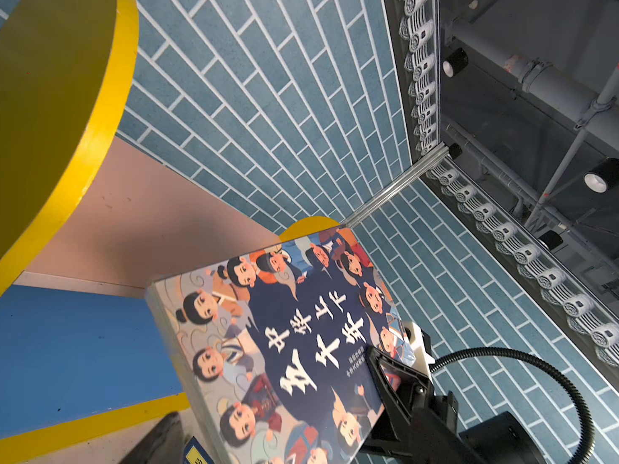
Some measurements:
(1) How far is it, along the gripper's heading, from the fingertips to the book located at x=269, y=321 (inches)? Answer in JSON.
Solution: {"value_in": 4}
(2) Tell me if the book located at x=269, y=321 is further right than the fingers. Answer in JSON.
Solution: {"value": false}
